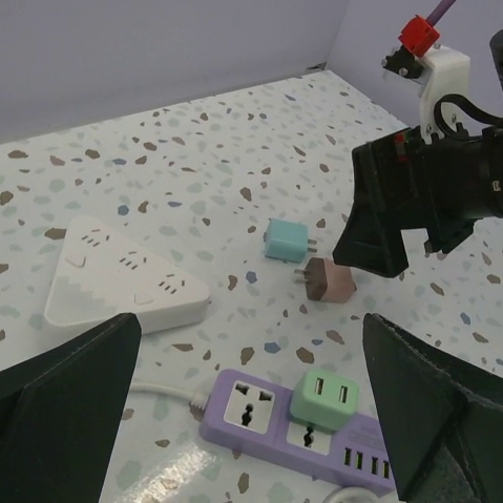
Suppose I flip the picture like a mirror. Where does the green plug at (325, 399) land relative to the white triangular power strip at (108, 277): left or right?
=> Left
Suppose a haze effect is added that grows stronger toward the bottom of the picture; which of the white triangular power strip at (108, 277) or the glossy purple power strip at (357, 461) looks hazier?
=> The glossy purple power strip
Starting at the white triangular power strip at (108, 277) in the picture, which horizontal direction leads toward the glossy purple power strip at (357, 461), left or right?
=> Right
